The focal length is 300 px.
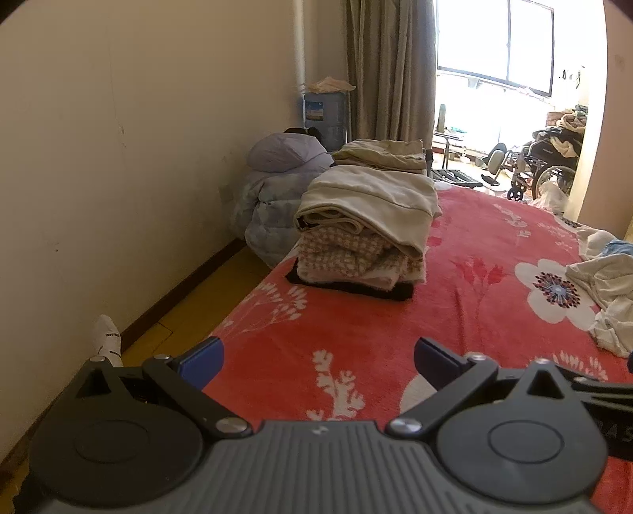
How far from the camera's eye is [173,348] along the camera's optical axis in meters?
0.989

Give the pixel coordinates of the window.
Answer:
[494, 40]

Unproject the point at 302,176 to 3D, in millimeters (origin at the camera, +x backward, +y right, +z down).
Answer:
(-1021, -56, -343)

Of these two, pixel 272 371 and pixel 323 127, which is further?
pixel 323 127

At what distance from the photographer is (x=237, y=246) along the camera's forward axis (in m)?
1.451

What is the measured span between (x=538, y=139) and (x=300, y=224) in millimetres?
2264

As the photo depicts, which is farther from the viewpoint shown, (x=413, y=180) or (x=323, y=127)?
(x=323, y=127)

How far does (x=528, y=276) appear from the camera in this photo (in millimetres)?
560

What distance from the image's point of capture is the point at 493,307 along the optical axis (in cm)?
49.2

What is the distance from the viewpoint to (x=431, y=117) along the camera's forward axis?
1628 millimetres

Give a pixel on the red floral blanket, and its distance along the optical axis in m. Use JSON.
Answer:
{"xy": [356, 316], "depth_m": 0.485}

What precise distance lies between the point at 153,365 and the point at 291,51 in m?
1.953

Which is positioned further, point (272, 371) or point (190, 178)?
point (190, 178)

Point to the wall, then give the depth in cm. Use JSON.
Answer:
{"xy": [118, 157], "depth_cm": 79.3}

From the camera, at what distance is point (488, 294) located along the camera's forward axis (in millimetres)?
521

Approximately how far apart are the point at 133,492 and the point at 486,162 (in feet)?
9.386

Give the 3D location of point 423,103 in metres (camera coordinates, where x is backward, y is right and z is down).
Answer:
(-1.588, 0.663, -1.068)

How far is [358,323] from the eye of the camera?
18.66 inches

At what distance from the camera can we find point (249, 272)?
1.327 m

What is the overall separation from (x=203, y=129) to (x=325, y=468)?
1.345 metres
